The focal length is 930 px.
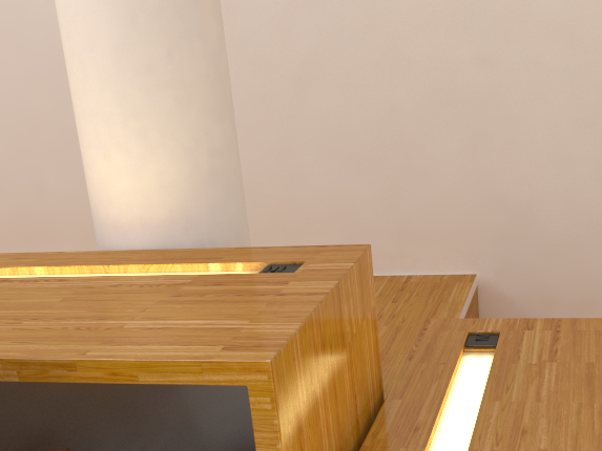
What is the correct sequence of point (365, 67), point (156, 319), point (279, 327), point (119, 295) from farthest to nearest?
point (365, 67)
point (119, 295)
point (156, 319)
point (279, 327)

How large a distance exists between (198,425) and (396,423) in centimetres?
63

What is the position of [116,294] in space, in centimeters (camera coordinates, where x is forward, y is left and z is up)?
(207, 41, -15)

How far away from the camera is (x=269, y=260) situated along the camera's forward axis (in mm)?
2216

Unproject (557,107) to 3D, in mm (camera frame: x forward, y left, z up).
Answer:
(3774, -1042, 480)

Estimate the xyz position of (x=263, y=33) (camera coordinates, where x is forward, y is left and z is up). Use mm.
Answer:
(4067, 159, 823)

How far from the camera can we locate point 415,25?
387cm

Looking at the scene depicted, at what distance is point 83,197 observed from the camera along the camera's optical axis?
452cm

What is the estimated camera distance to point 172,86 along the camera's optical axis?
2406 mm

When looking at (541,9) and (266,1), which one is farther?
(266,1)

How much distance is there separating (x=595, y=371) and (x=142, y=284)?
1.14 m

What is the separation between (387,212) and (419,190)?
178 mm

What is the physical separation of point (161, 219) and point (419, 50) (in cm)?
180

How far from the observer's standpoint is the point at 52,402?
2.63 metres

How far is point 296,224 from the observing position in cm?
423

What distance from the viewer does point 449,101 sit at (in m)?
3.90

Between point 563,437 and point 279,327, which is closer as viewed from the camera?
point 279,327

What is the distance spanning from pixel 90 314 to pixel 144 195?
1.88 feet

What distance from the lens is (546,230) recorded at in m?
3.91

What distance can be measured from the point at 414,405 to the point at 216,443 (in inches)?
23.4

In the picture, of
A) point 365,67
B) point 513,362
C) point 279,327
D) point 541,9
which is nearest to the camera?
point 279,327

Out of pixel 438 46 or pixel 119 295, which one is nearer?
pixel 119 295

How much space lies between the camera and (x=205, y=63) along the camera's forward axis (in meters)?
2.46
